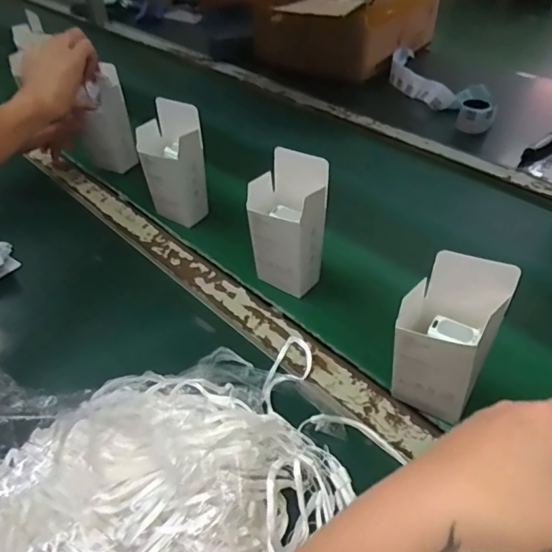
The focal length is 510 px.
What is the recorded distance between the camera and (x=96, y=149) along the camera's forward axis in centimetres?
72.4

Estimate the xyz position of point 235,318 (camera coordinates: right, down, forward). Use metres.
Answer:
(-0.043, 0.045, 0.537)

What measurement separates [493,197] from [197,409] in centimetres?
49.6

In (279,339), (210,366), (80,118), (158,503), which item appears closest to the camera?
(158,503)

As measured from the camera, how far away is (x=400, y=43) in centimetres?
106.0

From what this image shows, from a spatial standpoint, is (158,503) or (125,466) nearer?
(158,503)

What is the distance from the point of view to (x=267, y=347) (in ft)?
1.674

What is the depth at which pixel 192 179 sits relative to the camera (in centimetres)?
64.3

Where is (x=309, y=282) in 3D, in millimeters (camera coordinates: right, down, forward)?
(38, 8, 568)

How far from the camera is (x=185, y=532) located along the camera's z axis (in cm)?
31.6

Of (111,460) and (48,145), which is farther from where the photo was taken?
(48,145)

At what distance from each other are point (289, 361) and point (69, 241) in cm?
34.6

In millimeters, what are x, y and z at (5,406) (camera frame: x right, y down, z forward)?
(-237, 114, 444)

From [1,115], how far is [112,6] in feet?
3.287

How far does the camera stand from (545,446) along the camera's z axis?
236 millimetres

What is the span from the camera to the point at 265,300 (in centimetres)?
57.4

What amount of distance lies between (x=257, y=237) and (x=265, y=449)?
0.768 feet

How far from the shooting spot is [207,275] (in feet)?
1.939

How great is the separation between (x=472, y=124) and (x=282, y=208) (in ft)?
1.517

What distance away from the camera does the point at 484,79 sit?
1848 mm

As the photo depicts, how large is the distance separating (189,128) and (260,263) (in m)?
0.190

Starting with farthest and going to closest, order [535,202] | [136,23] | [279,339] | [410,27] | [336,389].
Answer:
1. [136,23]
2. [410,27]
3. [535,202]
4. [279,339]
5. [336,389]
